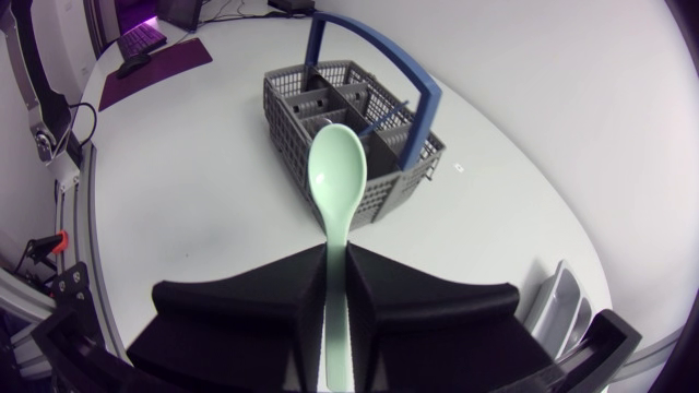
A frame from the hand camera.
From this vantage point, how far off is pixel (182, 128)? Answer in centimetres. 38.6 centimetres
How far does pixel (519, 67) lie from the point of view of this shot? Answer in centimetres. 44.5 centimetres
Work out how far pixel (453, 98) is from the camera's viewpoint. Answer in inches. 23.6 inches
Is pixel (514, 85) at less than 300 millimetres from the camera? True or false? False
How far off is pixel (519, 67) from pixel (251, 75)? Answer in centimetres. 65.3 centimetres
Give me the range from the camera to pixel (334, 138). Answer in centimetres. 10.0 centimetres
